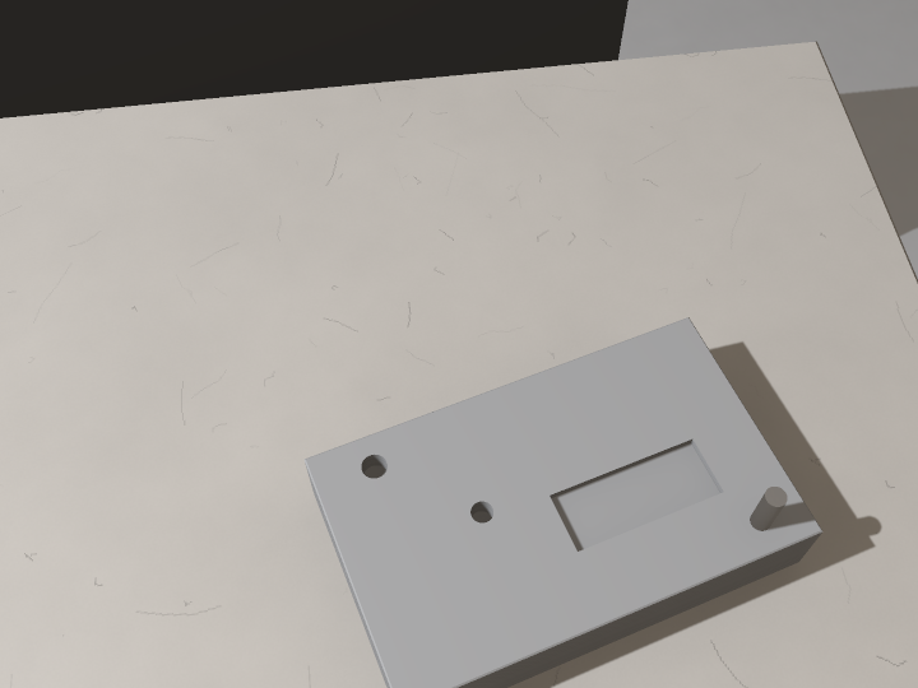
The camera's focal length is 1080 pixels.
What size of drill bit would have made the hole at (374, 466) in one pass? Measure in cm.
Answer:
around 0.8 cm
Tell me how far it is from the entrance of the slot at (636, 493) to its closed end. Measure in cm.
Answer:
around 0.3 cm
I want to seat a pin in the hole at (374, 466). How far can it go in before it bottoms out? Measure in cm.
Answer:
around 0.8 cm
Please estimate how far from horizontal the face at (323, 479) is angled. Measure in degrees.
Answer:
around 0°
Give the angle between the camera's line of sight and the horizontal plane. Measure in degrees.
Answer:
around 59°
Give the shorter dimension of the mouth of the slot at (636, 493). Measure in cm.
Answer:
around 2.0 cm
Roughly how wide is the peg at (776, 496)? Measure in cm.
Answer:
around 0.7 cm
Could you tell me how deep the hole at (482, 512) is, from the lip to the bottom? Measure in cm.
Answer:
around 0.8 cm
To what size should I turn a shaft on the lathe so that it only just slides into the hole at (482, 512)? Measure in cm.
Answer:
around 0.7 cm
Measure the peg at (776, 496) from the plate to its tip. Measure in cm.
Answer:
around 1.9 cm
